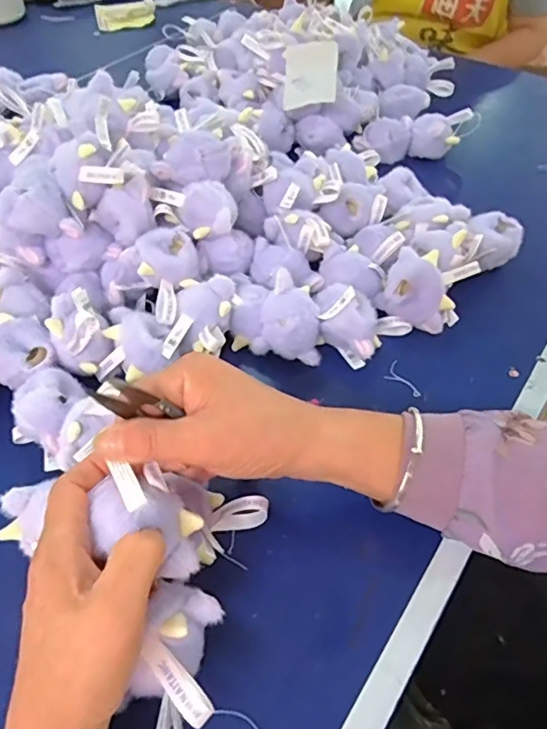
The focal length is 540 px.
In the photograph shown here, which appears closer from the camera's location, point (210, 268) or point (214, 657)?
point (214, 657)

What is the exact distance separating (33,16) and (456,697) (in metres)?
1.188

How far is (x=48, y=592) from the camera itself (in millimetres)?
258

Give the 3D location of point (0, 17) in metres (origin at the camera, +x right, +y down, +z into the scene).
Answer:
(-0.477, -0.606, 0.945)

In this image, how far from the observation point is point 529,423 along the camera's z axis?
350 millimetres

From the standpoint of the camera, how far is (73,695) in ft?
0.780

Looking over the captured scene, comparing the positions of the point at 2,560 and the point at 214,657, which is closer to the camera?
the point at 214,657

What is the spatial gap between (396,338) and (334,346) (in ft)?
0.186

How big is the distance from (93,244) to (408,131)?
400 millimetres

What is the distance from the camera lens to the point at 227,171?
48.6 cm

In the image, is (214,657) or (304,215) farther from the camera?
(304,215)

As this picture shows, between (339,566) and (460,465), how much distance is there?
103 mm

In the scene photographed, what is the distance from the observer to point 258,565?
352 millimetres

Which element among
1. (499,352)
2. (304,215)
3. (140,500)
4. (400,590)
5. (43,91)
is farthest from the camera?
(43,91)

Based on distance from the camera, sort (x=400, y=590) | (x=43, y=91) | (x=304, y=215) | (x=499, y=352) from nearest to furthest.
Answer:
(x=400, y=590) < (x=499, y=352) < (x=304, y=215) < (x=43, y=91)

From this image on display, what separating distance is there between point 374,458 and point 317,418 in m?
0.041

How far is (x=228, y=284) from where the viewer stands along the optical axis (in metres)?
0.449

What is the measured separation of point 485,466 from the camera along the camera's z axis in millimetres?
321

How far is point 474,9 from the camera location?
3.165 feet

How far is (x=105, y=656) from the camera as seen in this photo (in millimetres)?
244

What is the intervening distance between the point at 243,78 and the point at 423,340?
43.2 cm

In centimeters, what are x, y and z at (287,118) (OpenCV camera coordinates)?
(1.6, -29.2, 64.2)

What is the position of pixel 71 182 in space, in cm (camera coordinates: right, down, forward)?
(-16.7, -15.0, 44.7)
